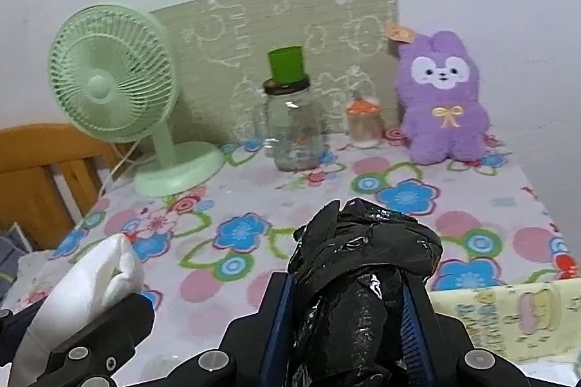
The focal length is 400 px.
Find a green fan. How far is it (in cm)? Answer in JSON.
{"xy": [109, 58], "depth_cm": 44.1}
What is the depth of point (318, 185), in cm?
57.1
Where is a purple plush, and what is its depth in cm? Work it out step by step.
Pixel: (445, 123)
Edge pixels: (402, 104), (477, 93)
Size in pixels = sqrt((477 - 402)**2 + (104 - 93)**2) = 76 px
Physical size ~ 11.7 cm
Depth = focal length * physical size / size in pixels = 400 * 11.7 / 76 = 61.6 cm
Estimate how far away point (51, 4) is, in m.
0.60
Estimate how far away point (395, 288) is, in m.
0.10
